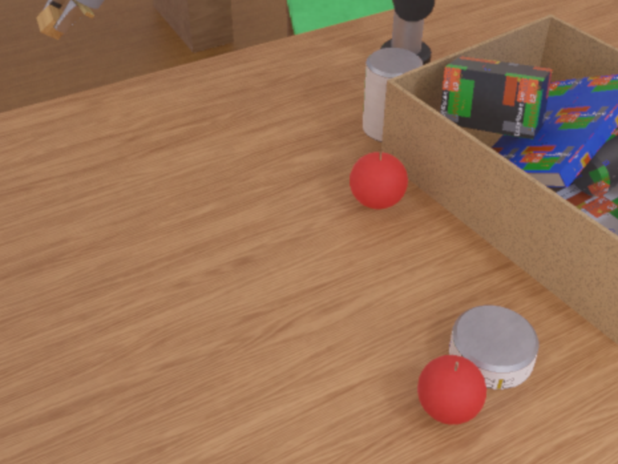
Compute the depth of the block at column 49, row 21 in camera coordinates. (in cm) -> 111.8
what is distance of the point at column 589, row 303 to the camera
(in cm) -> 83.0
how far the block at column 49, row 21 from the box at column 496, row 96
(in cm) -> 63.5
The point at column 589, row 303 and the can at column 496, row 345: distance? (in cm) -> 12.9
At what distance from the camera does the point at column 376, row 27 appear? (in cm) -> 130.8
